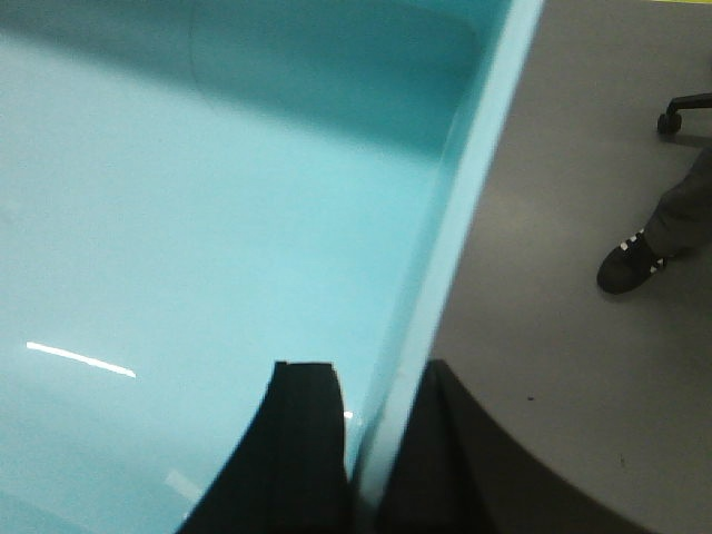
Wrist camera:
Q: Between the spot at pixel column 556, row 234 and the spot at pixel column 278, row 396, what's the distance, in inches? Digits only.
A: 50.0
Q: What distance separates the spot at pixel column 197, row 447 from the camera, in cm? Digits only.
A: 21.9
